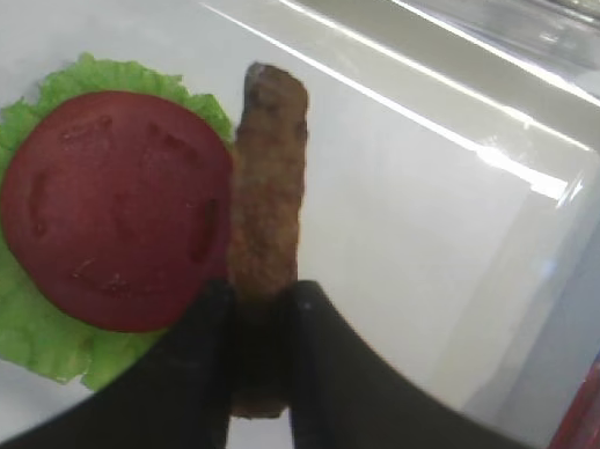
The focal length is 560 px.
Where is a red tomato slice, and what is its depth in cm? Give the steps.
Pixel: (115, 194)
Edge pixels: (109, 329), (118, 92)
Size in pixels = √((118 - 109)² + (329 - 92)²) = 237 px
Real size ≈ 8.4 cm
Distance from the camera = focal length · real size / size in pixels = 560 · 8.4 / 237 = 19.8 cm
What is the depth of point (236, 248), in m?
0.117
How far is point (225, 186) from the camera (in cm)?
20.5
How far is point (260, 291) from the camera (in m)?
0.116
